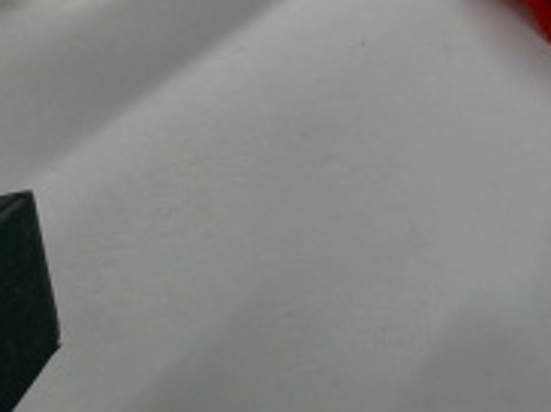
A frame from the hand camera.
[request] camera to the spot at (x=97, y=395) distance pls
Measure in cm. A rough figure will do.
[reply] About 13 cm.
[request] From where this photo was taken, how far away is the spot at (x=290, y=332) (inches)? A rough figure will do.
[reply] About 5 in.
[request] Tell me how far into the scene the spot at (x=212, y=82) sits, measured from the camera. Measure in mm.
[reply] About 157 mm.
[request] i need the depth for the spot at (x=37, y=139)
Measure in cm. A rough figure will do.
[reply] About 16 cm.
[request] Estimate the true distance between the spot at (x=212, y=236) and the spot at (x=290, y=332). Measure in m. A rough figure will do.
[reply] About 0.03 m.
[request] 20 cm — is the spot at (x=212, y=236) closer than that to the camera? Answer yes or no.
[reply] Yes.
